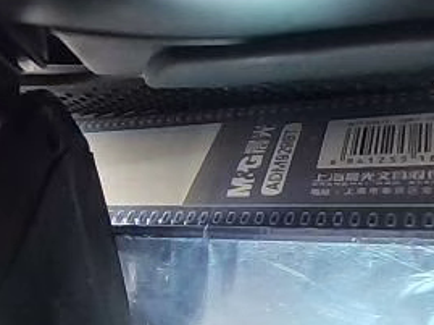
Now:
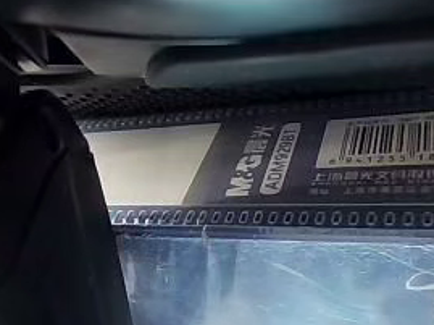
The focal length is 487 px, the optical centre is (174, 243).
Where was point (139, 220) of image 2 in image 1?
moved
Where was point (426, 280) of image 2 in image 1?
moved
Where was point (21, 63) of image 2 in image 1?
on the gripper
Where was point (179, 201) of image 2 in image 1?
moved
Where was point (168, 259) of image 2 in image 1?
moved
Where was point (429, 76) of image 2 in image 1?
on the gripper
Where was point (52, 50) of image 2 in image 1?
on the gripper
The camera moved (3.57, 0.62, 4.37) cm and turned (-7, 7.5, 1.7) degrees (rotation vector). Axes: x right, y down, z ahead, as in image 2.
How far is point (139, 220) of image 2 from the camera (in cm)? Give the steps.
In image 1: it moved, so can't triangulate
Estimated depth ≈ 9.1 cm
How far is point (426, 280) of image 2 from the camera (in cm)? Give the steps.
In image 1: it moved, so can't triangulate
Estimated depth ≈ 7.5 cm
